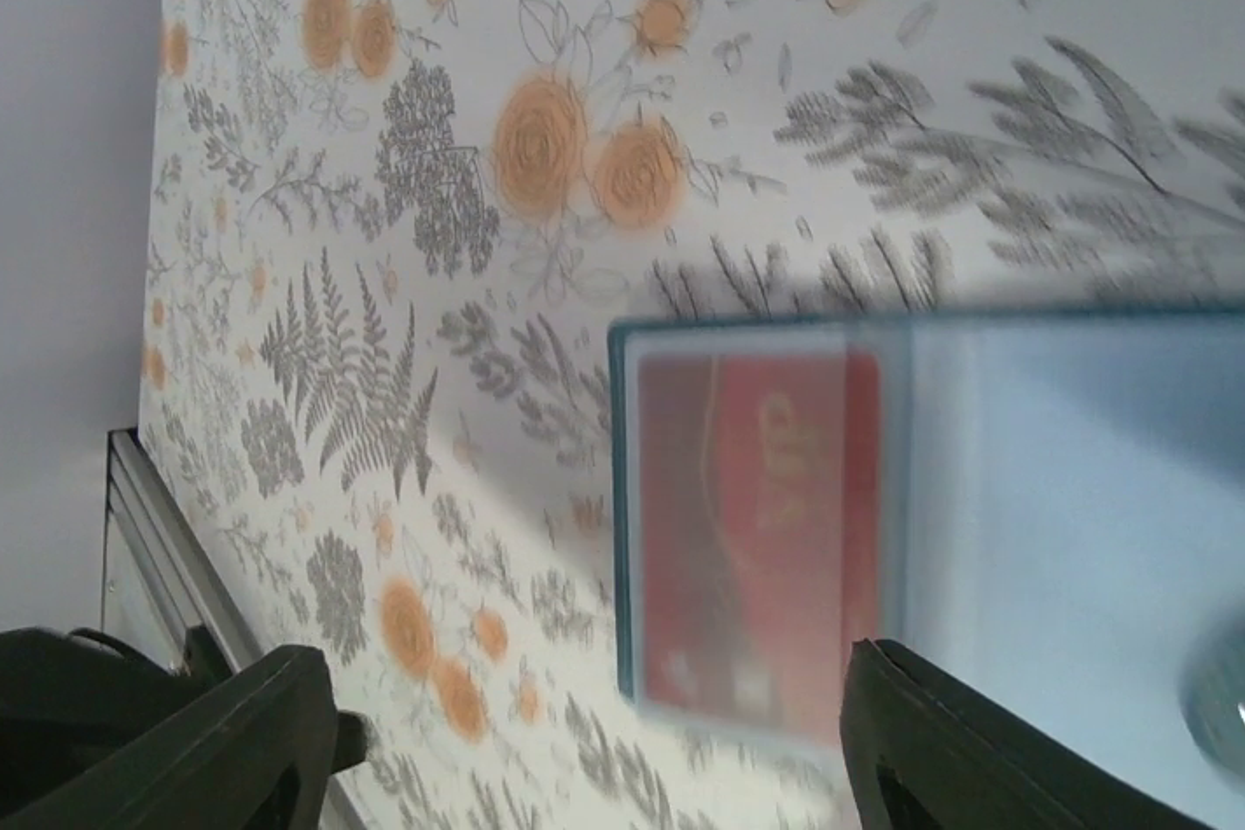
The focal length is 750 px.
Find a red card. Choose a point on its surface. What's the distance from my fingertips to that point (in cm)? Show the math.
Where the fingertips would meet: at (595, 684), depth ~ 9.5 cm
Red card: at (759, 423), depth ~ 16.3 cm
Ahead = object depth - fingertip depth = 16.3 - 9.5 = 6.8 cm
Right of the fingertips ~ 3.7 cm
Down from the fingertips ~ -3.3 cm
Distance = sqrt(ahead**2 + right**2 + down**2) = sqrt(6.8**2 + 3.7**2 + (-3.3)**2) = 8.4 cm
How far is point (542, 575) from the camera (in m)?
0.24
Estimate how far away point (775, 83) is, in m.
0.17
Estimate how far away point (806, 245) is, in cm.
16.6
